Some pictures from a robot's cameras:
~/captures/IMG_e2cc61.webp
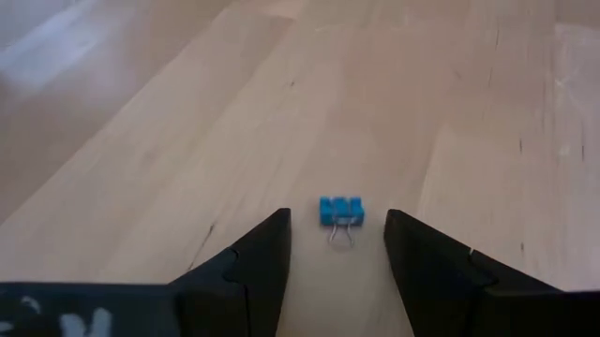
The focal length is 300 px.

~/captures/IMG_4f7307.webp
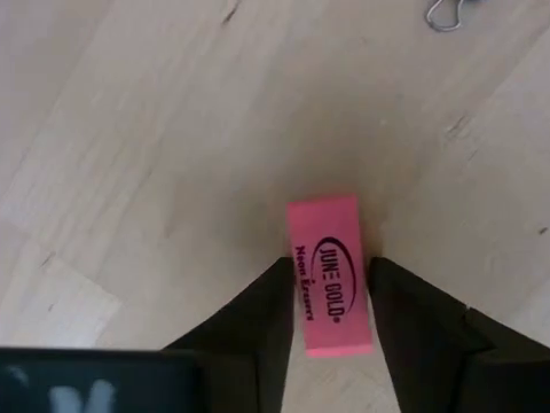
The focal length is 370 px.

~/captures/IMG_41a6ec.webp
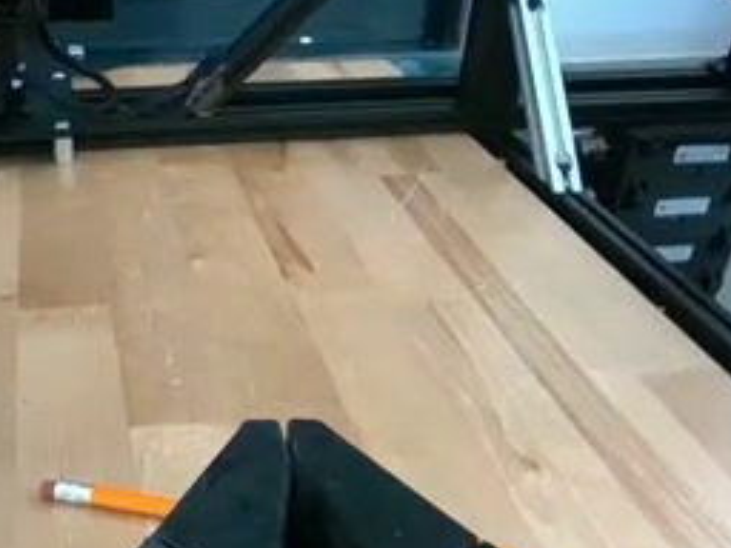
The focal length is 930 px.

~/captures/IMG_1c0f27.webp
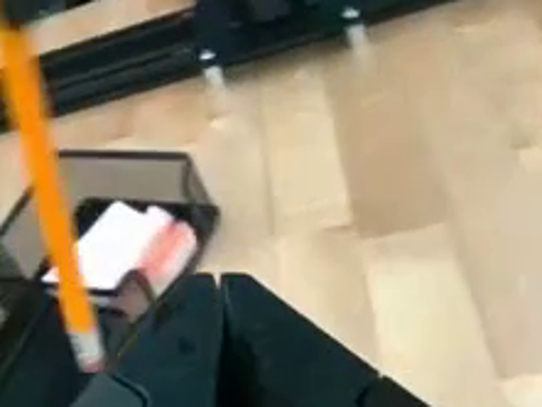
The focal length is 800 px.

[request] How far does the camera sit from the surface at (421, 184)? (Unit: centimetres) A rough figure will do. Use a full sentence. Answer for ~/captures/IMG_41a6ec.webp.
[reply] By my estimate, the surface at (421, 184) is 63 cm from the camera.
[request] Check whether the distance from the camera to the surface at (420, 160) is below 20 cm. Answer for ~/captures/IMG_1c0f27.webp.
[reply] no
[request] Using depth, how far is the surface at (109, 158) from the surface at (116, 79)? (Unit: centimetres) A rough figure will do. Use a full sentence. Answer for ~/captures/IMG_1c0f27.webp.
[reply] The straight-line distance between the surface at (109, 158) and the surface at (116, 79) is 15 cm.
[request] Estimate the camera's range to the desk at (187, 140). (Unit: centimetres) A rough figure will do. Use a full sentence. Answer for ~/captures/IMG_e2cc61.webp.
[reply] The distance from the camera to the desk at (187, 140) comes out to 13 cm.
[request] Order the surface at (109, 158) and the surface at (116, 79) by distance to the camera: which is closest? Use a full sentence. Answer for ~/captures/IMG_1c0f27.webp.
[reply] Between the surface at (116, 79) and the surface at (109, 158), the nearer to the camera turns out to be the surface at (109, 158).
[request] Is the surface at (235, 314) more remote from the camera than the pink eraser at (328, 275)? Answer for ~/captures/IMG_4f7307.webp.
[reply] no
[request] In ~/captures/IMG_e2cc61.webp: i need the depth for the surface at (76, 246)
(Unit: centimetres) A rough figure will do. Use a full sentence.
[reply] The depth of the surface at (76, 246) is 11 cm.
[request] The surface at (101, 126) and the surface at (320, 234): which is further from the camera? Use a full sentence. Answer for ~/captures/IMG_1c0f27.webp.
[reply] Checking the surface at (101, 126) against the surface at (320, 234), the farther from the camera turns out to be the surface at (101, 126).
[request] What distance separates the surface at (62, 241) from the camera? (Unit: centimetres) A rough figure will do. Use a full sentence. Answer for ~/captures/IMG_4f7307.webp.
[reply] The distance between the lens and the surface at (62, 241) is 11 cm.
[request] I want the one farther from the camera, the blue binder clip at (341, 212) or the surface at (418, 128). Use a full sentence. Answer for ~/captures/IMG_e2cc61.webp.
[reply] Between the blue binder clip at (341, 212) and the surface at (418, 128), the more distant from the lens is the surface at (418, 128).
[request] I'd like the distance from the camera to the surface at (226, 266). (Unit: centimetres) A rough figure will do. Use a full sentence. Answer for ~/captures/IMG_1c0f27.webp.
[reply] From where the picture was taken, the surface at (226, 266) is about 46 cm away.
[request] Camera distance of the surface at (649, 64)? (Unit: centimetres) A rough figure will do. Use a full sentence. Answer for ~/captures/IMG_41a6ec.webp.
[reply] Relative to the camera, the surface at (649, 64) sits at a depth of 80 cm.
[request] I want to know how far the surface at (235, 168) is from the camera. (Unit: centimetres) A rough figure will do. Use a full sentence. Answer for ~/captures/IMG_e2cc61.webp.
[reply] From where the picture was taken, the surface at (235, 168) is about 12 cm away.
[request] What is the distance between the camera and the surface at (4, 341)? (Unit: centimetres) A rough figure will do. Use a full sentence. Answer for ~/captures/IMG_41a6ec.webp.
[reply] By my estimate, the surface at (4, 341) is 42 cm from the camera.
